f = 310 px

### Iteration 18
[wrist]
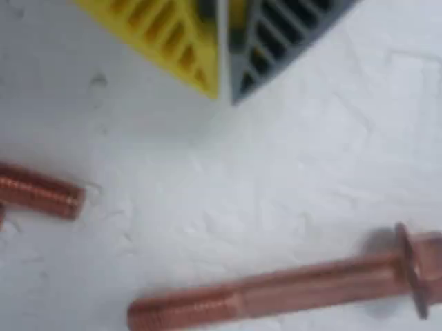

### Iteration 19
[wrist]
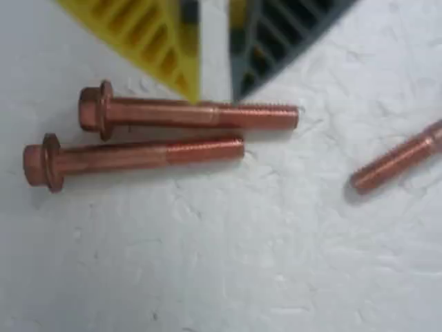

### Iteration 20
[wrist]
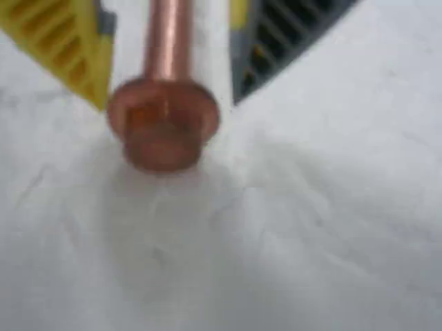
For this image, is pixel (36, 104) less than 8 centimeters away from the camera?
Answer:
no
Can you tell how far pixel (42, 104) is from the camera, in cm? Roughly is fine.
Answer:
approx. 13 centimeters
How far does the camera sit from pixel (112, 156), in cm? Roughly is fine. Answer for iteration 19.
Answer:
approx. 21 centimeters
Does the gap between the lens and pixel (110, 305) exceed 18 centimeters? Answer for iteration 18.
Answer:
no
